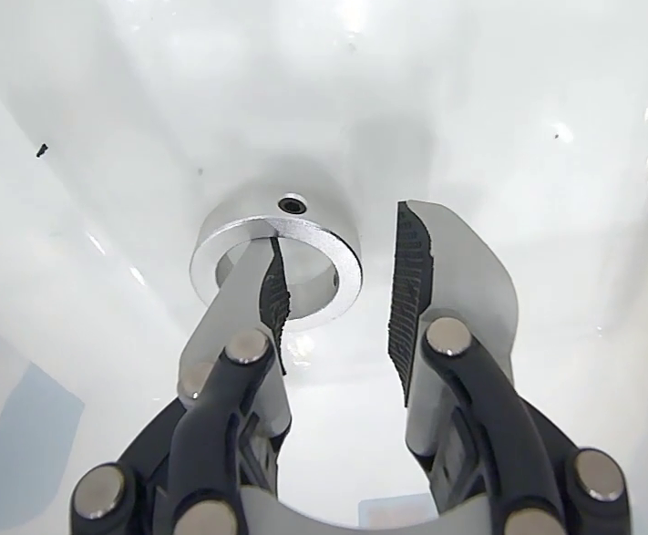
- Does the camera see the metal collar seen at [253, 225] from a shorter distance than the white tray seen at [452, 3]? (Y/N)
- N
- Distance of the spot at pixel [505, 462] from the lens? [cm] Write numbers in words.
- six centimetres
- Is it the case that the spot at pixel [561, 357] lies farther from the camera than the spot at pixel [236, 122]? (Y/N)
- Y
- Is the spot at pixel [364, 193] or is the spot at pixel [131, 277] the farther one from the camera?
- the spot at pixel [131, 277]
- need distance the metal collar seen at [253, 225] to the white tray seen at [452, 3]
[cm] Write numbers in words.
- seven centimetres
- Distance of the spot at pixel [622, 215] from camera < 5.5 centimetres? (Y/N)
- N
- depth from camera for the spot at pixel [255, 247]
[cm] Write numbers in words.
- twelve centimetres
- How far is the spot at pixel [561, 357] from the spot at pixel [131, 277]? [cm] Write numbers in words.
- seventeen centimetres
